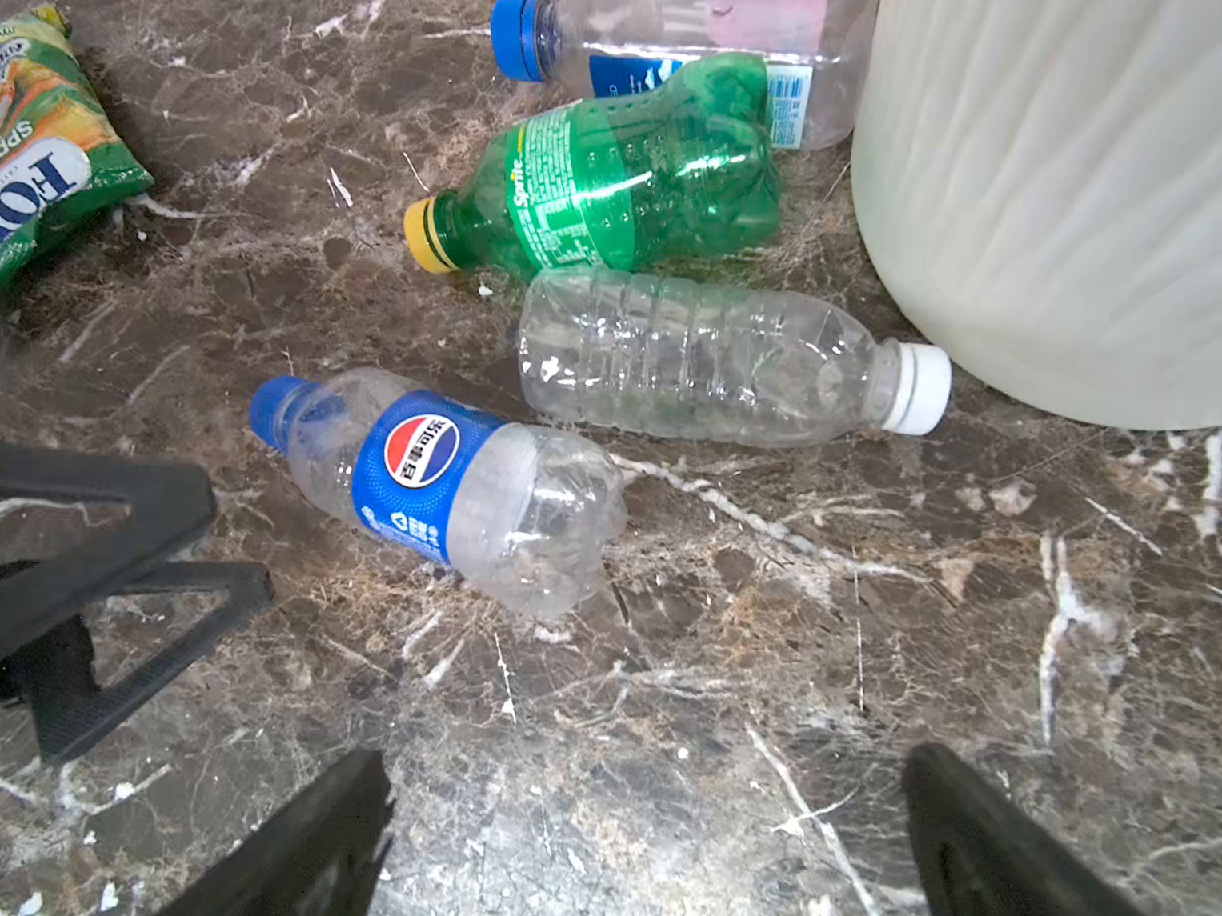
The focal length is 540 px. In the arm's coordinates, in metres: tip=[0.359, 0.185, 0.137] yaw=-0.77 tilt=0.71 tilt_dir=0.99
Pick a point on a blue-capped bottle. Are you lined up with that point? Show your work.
Blue-capped bottle: at (499, 499)
Going straight down, the gripper lands at: (690, 678)
Offset right in the picture ≈ -0.058 m
Offset up in the picture ≈ 0.060 m
Picture right, in the arm's axes = (cos(yaw), sin(yaw)) = (cos(-0.77), sin(-0.77)) = (0.718, -0.696)
Picture up, in the arm's axes = (-sin(yaw), cos(yaw)) = (0.696, 0.718)
Move = offset right × picture right + offset up × picture up = -0.058 × (0.718, -0.696) + 0.060 × (0.696, 0.718) = (0.000, 0.083) m
Goal = tip + move = (0.359, 0.185) + (0.000, 0.083) = (0.359, 0.268) m
Distance to move = √(0.000² + 0.083²) = 0.083 m
Lined up (within 0.02 m)? 0.083 ≥ 0.02, so no
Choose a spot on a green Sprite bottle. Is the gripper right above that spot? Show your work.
Green Sprite bottle: at (627, 182)
Going straight down, the gripper lands at: (690, 678)
Offset right in the picture ≈ -0.013 m
Offset up in the picture ≈ 0.166 m
Picture right, in the arm's axes = (cos(yaw), sin(yaw)) = (cos(-0.77), sin(-0.77)) = (0.718, -0.696)
Picture up, in the arm's axes = (-sin(yaw), cos(yaw)) = (0.696, 0.718)
Move = offset right × picture right + offset up × picture up = -0.013 × (0.718, -0.696) + 0.166 × (0.696, 0.718) = (0.106, 0.128) m
Goal = tip + move = (0.359, 0.185) + (0.106, 0.128) = (0.465, 0.313) m
Distance to move = √(0.106² + 0.128²) = 0.166 m
Lined up (within 0.02 m)? 0.166 ≥ 0.02, so no
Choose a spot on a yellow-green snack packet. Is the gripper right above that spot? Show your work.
Yellow-green snack packet: at (9, 199)
Going straight down, the gripper lands at: (690, 678)
Offset right in the picture ≈ -0.346 m
Offset up in the picture ≈ 0.222 m
Picture right, in the arm's axes = (cos(yaw), sin(yaw)) = (cos(-0.77), sin(-0.77)) = (0.718, -0.696)
Picture up, in the arm's axes = (-sin(yaw), cos(yaw)) = (0.696, 0.718)
Move = offset right × picture right + offset up × picture up = -0.346 × (0.718, -0.696) + 0.222 × (0.696, 0.718) = (-0.094, 0.400) m
Goal = tip + move = (0.359, 0.185) + (-0.094, 0.400) = (0.265, 0.585) m
Distance to move = √((-0.094)² + 0.400²) = 0.411 m
Lined up (within 0.02 m)? 0.411 ≥ 0.02, so no
